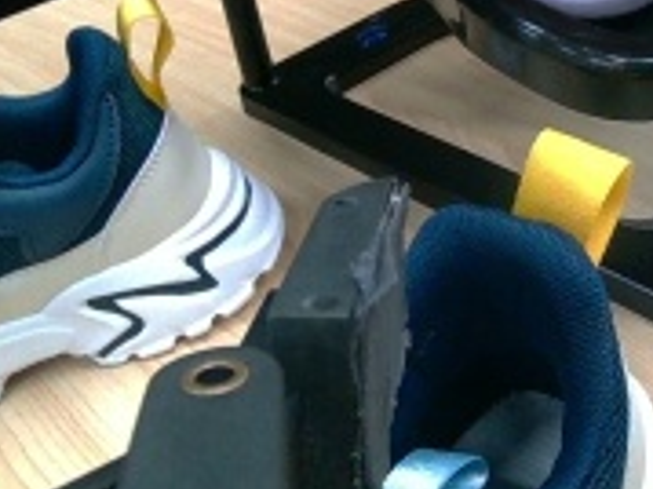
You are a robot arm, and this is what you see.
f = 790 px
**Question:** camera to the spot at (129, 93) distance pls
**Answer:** The depth is 26.7 cm.

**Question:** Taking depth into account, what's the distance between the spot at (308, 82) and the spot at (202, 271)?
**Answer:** About 15.2 cm, straight-line.

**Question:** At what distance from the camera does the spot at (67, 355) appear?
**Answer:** Roughly 31.2 cm from the viewpoint.

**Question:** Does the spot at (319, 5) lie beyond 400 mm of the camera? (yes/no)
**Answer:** yes

